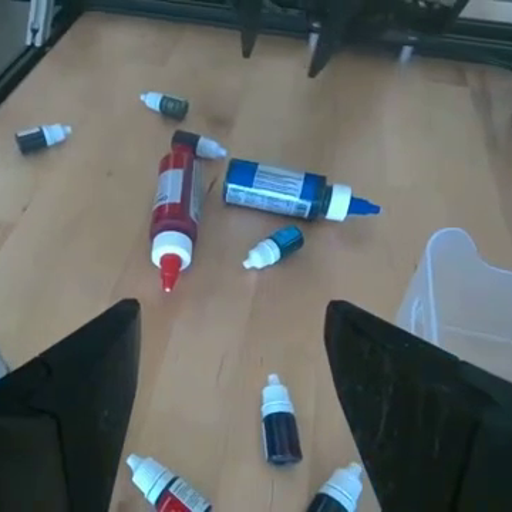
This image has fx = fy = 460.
Prompt: on the wrist cam picture how far up or down is the small dark bottle at column 279, row 420 from where the fingers aim
In millimeters, please. A rough figure will do. Digits only. Positive means down.
Response: 115

Prompt: Based on this wrist cam shot, is the white cap at column 339, row 205 left of where the TCP is now?
Response: nope

Prompt: What lateral offset do the fingertips have to make up to be aligned with the blue bottle at column 263, row 187 (millimeters)? A rough figure will do. Digits only. Positive means right.
Response: 43

Prompt: is the small dark bottle at column 279, row 420 left of the jaws
Response: nope

Prompt: 100mm forward along the gripper axis — would that still leave it short of the blue bottle at column 263, row 187?
Response: yep

Prompt: What depth does the camera see the small dark bottle at column 279, row 420 at (millimeters)? A rough figure will do. Digits only.
Response: 249

